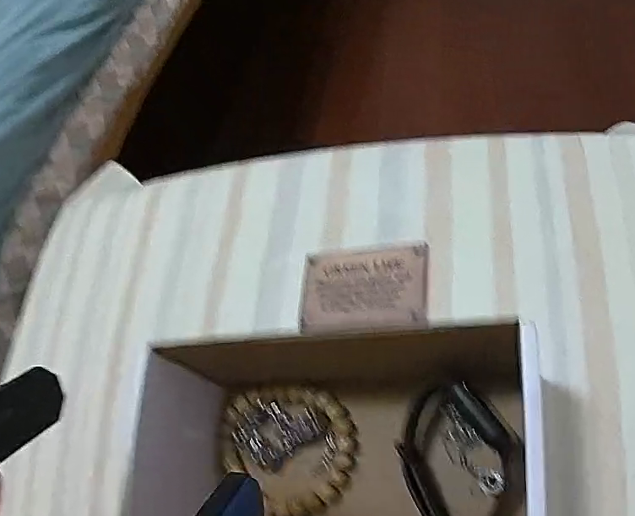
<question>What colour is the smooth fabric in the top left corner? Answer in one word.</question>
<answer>Blue</answer>
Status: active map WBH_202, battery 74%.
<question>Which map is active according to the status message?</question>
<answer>WBH_202</answer>
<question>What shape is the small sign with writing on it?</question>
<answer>The small sign is rectangular.</answer>
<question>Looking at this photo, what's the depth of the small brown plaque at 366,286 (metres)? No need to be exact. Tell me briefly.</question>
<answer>0.30 meters, roughly.</answer>
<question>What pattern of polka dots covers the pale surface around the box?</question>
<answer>It has stripes, not polka dots.</answer>
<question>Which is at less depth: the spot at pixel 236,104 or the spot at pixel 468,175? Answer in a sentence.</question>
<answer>The spot at pixel 468,175 is closer to the camera.</answer>
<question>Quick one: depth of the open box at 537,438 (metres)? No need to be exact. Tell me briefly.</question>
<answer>Estimated at 0.15 meters.</answer>
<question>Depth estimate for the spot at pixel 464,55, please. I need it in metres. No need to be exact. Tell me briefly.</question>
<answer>Maybe 1.03 meters.</answer>
